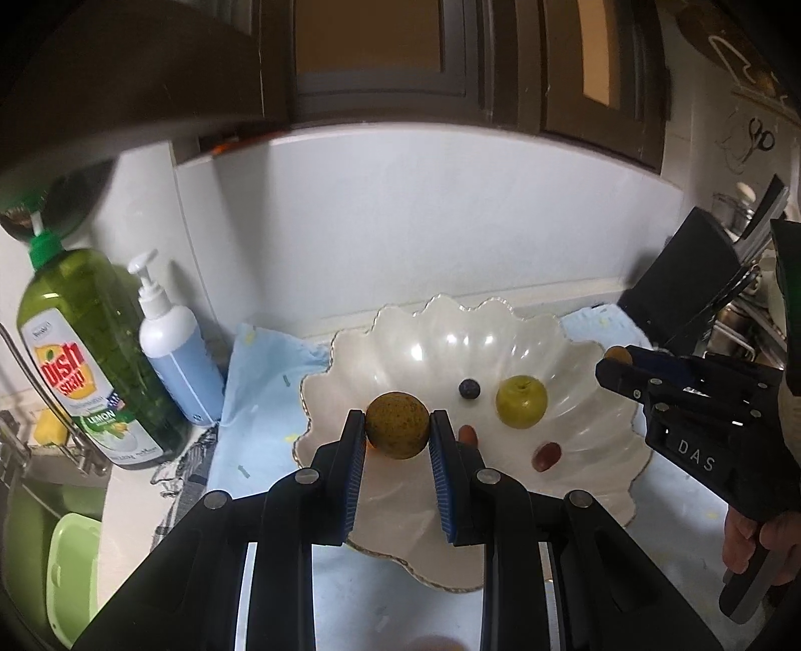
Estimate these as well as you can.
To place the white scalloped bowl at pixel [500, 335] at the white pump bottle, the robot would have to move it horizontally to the left in the image.
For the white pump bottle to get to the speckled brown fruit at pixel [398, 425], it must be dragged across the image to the right.
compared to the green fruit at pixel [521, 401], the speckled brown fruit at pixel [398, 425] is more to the left in this shot.
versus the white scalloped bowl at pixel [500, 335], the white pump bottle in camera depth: closer
